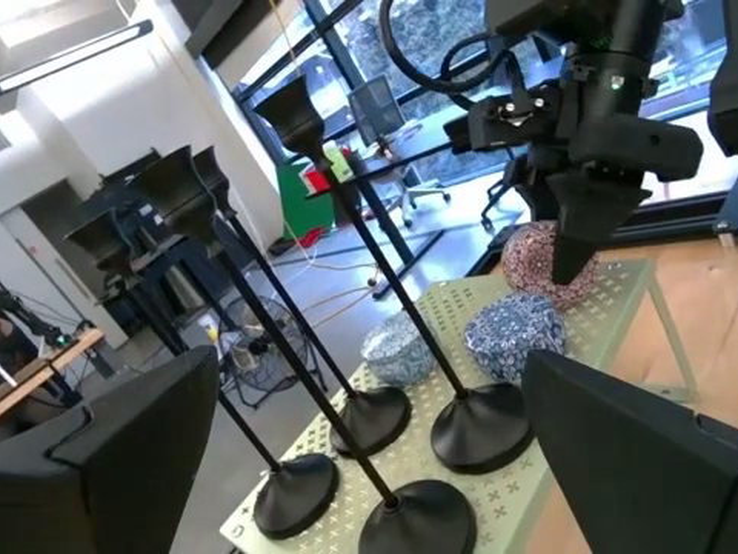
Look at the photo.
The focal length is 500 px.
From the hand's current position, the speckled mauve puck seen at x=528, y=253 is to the right.
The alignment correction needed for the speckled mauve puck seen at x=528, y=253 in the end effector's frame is 14.0 centimetres right and 4.9 centimetres down.
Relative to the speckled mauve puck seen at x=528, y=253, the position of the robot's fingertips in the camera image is lower.
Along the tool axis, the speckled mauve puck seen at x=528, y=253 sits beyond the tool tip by 25.4 centimetres.
